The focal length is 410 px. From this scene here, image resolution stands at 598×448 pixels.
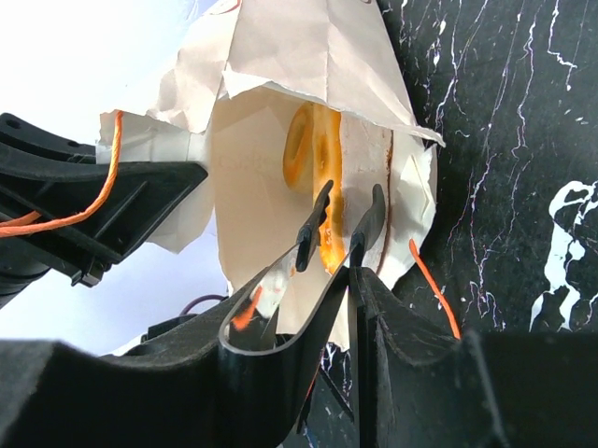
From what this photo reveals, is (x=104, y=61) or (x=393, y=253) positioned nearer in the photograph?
(x=393, y=253)

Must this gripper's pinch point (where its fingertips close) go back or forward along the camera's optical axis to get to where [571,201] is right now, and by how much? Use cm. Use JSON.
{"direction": "forward", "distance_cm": 2.2}

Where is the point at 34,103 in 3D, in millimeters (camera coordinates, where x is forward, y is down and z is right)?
(628, -178, -386)

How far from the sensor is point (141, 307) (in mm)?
757

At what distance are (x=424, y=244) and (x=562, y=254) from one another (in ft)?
0.329

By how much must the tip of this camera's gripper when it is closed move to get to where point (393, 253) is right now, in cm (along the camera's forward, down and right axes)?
(12.8, 0.2, 6.1)

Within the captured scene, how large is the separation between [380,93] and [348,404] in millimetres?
257

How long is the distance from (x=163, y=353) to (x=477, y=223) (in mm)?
198

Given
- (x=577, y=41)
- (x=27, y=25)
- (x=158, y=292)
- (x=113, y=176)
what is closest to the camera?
(x=577, y=41)

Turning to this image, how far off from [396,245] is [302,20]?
15.4 cm

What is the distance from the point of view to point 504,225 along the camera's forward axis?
0.674 feet

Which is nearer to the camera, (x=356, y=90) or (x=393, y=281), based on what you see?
(x=356, y=90)

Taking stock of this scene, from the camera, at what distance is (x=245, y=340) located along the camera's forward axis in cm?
9.6

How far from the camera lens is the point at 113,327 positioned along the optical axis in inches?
29.56

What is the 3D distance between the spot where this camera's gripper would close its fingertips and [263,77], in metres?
0.104

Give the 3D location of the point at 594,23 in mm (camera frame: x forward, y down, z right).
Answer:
(170, -90, 133)

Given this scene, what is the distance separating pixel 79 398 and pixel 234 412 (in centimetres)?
4.5

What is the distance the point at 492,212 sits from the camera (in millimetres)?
214

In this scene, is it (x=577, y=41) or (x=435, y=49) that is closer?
(x=577, y=41)

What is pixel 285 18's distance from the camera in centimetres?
23.7

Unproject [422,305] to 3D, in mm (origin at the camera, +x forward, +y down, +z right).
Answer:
(261, 54, 82)

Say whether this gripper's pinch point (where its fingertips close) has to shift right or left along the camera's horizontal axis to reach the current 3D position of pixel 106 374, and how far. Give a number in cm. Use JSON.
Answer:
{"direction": "left", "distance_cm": 2.6}

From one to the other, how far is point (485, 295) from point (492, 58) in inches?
5.36

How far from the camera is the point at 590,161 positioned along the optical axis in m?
0.165

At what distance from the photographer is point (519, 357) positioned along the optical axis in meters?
0.032

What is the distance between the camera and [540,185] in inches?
7.37

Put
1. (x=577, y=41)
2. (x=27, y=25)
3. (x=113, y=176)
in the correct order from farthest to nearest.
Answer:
1. (x=27, y=25)
2. (x=113, y=176)
3. (x=577, y=41)
